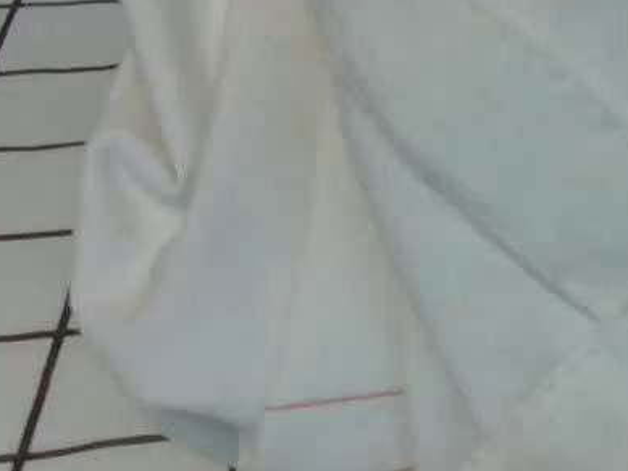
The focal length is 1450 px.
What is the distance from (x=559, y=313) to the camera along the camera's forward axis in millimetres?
201

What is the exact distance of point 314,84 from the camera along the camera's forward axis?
0.251 metres

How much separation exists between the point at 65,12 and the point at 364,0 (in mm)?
303

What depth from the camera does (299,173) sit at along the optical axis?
9.87 inches

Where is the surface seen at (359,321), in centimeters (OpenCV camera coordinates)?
(0.7, 1.4, 24.3)

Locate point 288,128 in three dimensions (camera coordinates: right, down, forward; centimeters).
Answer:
(-0.4, -1.8, 25.2)

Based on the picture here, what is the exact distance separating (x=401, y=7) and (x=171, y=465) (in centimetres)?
15.2

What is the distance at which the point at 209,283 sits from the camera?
9.96 inches

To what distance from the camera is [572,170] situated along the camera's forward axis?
20.0 centimetres

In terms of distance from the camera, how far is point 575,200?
200mm

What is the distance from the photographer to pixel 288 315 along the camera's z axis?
250 millimetres

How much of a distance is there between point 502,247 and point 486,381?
1.9 centimetres

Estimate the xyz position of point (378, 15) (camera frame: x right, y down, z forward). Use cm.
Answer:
(0.9, -3.1, 21.0)

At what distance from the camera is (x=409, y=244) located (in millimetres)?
210

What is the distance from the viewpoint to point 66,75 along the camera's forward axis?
0.468m
